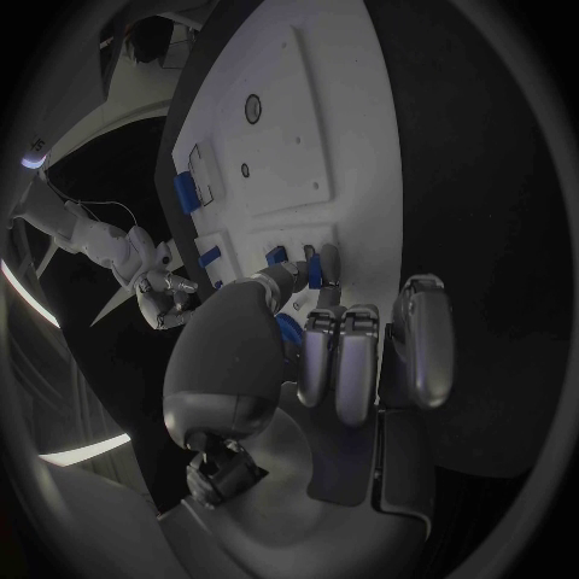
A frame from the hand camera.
In terms of distance from the camera, by what margin does the surface at (215, 222) exceed the surface at (285, 151)? 5.6 inches
In terms of distance from the camera, by what margin does the surface at (175, 262) exceed the surface at (399, 128)? 47.5 inches
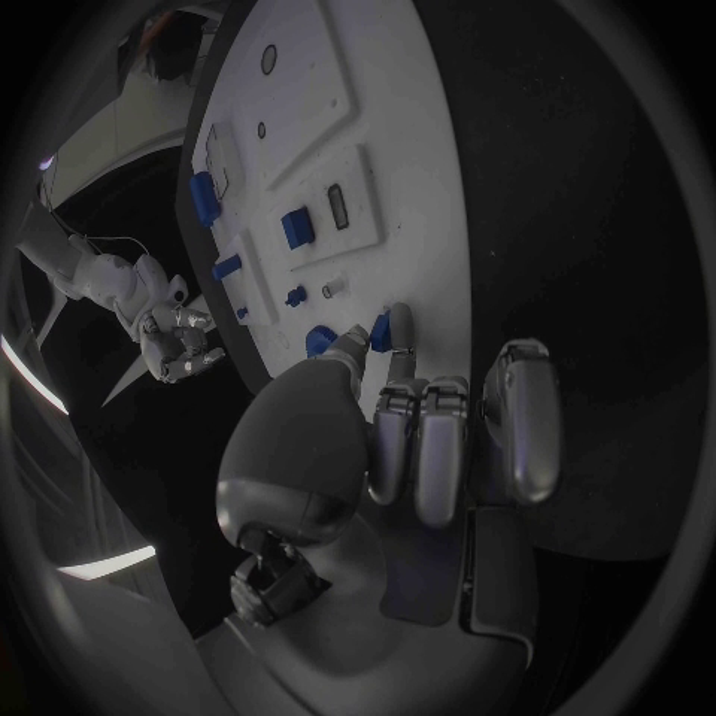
In terms of distance from the camera, by what margin does the surface at (272, 318) exceed the surface at (495, 194)? 6.7 inches
